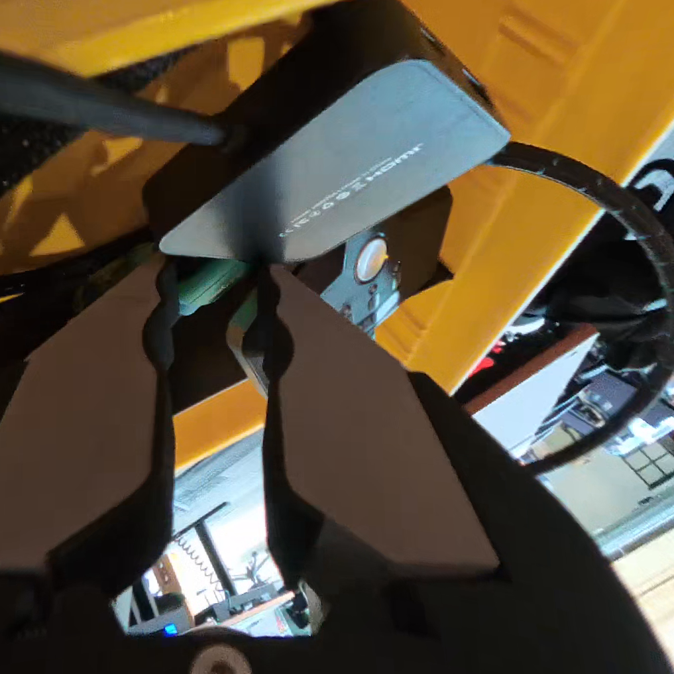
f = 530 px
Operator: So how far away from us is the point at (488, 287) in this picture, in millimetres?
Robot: about 220 millimetres
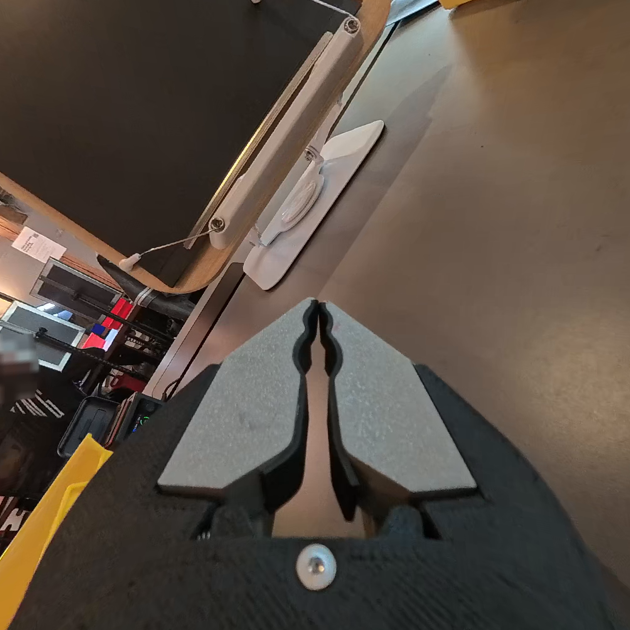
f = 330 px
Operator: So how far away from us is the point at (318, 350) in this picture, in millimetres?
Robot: about 245 millimetres
